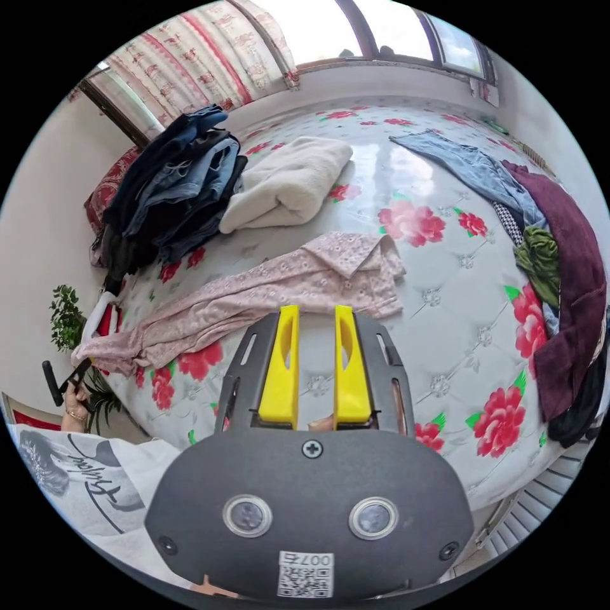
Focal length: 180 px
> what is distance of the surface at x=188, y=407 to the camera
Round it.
About 34 centimeters.
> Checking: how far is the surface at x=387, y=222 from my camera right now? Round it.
About 35 centimeters.
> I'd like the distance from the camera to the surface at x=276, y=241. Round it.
About 42 centimeters.
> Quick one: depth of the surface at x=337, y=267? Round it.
About 31 centimeters.
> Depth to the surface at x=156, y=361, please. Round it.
About 40 centimeters.
